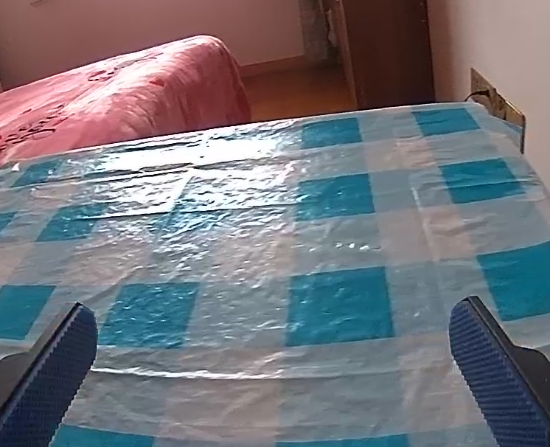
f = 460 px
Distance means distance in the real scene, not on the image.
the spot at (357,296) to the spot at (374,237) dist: 5.4 cm
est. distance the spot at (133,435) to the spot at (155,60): 138.0 cm
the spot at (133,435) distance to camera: 19.5 cm
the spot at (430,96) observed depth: 162.2 cm
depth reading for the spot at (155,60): 138.1 cm
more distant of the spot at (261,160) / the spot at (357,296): the spot at (261,160)
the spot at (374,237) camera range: 28.7 cm
